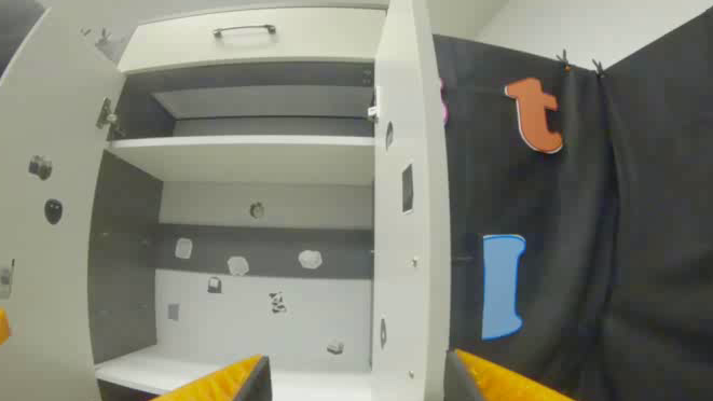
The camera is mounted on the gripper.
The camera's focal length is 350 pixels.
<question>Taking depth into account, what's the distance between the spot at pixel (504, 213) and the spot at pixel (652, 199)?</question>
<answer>0.487 m.</answer>
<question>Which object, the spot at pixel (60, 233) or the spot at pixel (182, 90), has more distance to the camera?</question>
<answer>The spot at pixel (182, 90).</answer>
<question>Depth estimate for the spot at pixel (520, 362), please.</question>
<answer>0.773 m.</answer>
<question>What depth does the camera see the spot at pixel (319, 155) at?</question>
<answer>0.570 m.</answer>
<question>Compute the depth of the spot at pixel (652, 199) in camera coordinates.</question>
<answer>0.730 m.</answer>
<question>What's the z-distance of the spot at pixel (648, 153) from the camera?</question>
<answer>0.753 m.</answer>
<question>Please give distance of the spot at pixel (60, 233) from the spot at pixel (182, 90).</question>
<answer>0.392 m.</answer>
